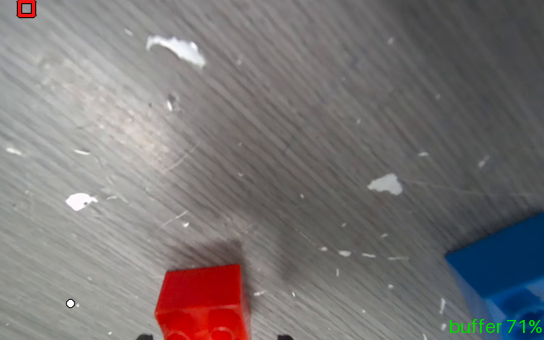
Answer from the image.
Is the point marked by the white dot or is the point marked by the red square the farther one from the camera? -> the point marked by the white dot
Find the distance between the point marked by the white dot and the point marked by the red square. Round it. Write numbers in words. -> eleven centimetres
